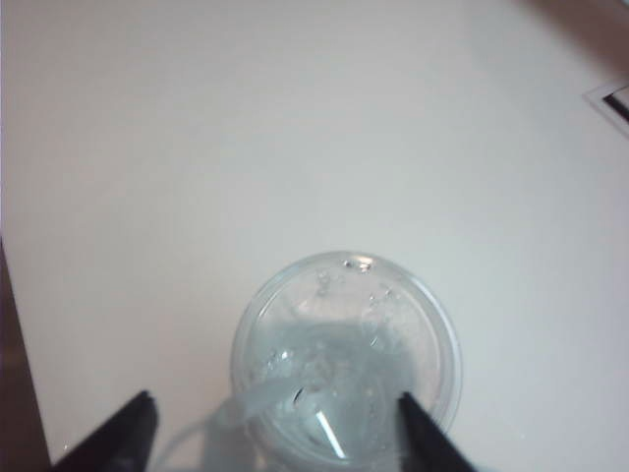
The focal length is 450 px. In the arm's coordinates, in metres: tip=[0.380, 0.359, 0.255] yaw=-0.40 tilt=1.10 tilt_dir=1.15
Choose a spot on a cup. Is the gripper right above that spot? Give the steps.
Cup: at (345, 360)
Going straight down, the gripper lands at: (284, 449)
Error right in the image ≈ 0.022 m
Error up in the image ≈ 0.032 m
Image right, in the arm's axes = (cos(yaw), sin(yaw)) = (cos(-0.40), sin(-0.40)) = (0.921, -0.389)
Image up, in the arm's axes = (-sin(yaw), cos(yaw)) = (0.389, 0.921)
Move = error right · image right + error up · image up = 0.022 · (0.921, -0.389) + 0.032 · (0.389, 0.921) = (0.033, 0.021) m
Goal = tip + move = (0.380, 0.359) + (0.033, 0.021) = (0.413, 0.380) m
Distance to move = √(0.033² + 0.021²) = 0.039 m
Lined up (within 0.02 m)? 0.039 ≥ 0.02, so no
